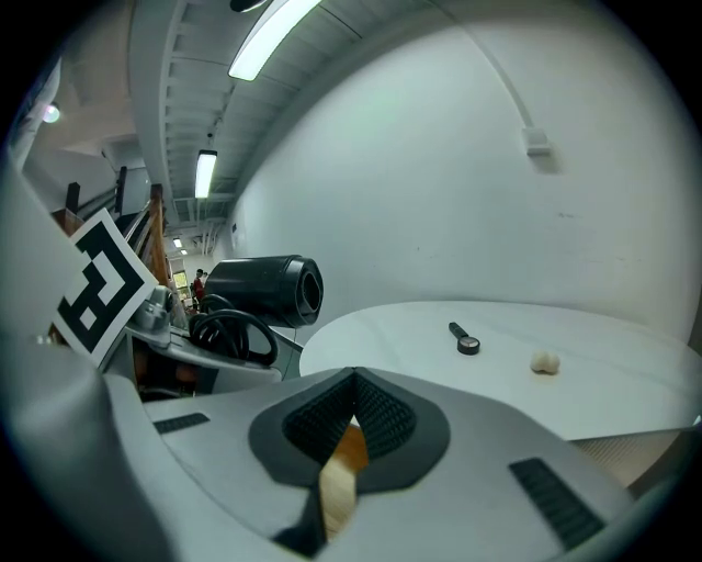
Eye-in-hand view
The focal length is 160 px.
Operator: Camera distance of the spot at 310,239?
A. 703mm B. 1181mm
Robot: B
Operator: What's the z-distance of the spot at 383,334 from the camera?
A. 945mm B. 1968mm C. 4101mm D. 453mm
Robot: D
Operator: What is the depth value of the spot at 338,144?
A. 839mm B. 323mm C. 521mm
Robot: A
Operator: Estimate the camera's range to the spot at 331,417.
A. 42mm B. 139mm C. 23mm D. 76mm
Robot: D
Operator: Is the spot at 242,284 more in the foreground than the spot at 237,197?
A. Yes B. No
Robot: A
Operator: For this image, determine the depth of the spot at 326,233.
A. 242mm B. 1062mm C. 649mm D. 397mm
Robot: B
